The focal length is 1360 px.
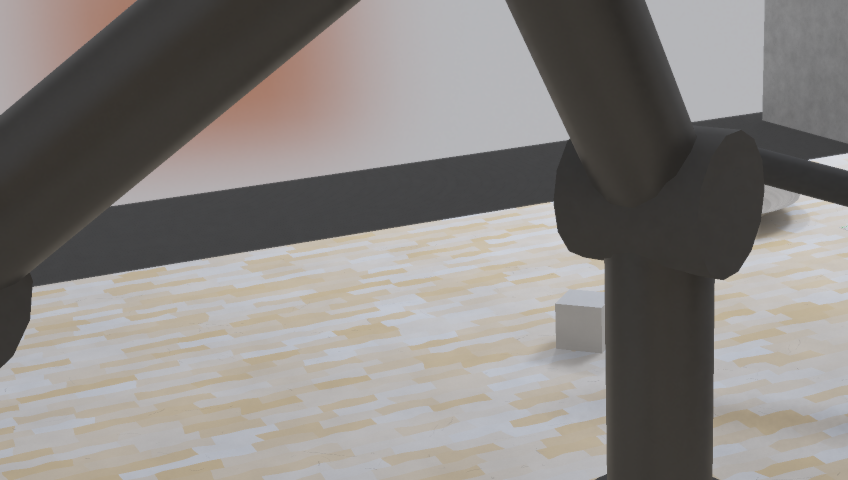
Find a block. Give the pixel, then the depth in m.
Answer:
(581, 321), 0.909 m

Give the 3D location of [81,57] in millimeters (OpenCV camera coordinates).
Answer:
(-115, -61, 456)

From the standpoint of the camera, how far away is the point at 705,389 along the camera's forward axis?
1.949 feet

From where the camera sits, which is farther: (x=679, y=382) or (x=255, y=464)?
(x=255, y=464)

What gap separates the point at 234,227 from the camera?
4817mm

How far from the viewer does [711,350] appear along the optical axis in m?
0.594

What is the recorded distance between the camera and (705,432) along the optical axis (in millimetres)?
600

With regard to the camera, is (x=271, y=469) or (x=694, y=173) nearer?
(x=694, y=173)

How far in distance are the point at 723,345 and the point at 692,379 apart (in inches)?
13.24

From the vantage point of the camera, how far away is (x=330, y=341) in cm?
95.8

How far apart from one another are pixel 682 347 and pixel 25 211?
28.0 centimetres

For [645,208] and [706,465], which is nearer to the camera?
[645,208]

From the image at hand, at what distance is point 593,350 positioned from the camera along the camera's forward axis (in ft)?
2.990

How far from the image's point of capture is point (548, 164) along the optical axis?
5.529m

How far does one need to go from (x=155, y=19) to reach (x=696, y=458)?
0.309 m

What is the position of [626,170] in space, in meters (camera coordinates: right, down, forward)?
(0.081, -0.028, 0.545)

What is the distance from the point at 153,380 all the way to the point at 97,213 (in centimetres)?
44.5

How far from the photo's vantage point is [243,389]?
0.879m
